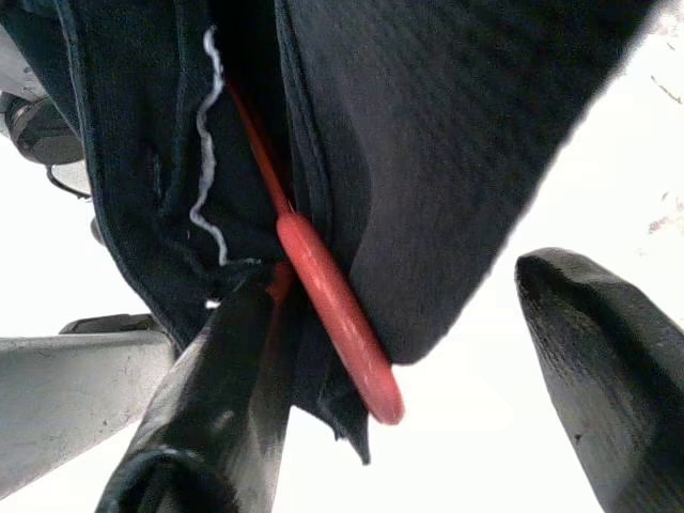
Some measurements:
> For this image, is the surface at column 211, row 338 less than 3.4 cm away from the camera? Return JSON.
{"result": false}
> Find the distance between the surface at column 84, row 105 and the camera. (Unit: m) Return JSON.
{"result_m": 0.091}
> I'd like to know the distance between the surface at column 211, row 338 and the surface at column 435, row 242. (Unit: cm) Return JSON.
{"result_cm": 3.7}
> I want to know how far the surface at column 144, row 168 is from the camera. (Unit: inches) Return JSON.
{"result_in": 4.0}
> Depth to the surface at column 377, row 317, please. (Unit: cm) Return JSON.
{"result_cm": 8.6}
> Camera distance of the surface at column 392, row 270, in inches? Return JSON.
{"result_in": 3.0}
